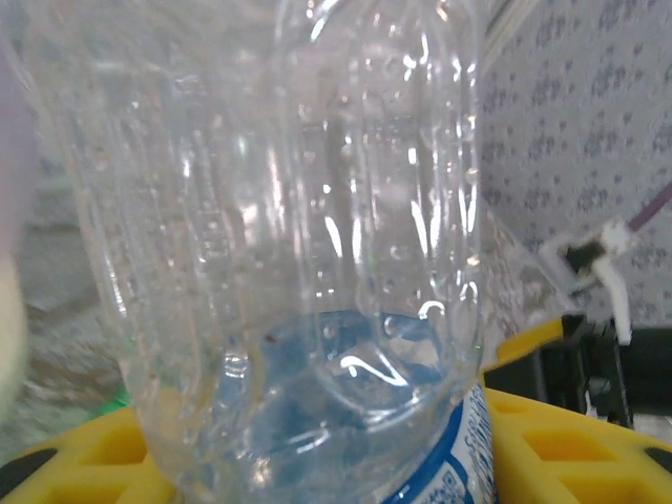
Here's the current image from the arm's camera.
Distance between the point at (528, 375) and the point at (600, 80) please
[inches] 21 inches
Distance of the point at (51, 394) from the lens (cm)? 31 centimeters
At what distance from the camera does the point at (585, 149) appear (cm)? 62 centimeters
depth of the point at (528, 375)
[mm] 235 millimeters
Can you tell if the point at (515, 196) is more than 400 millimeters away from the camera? yes
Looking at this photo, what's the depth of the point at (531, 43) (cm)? 64 centimeters
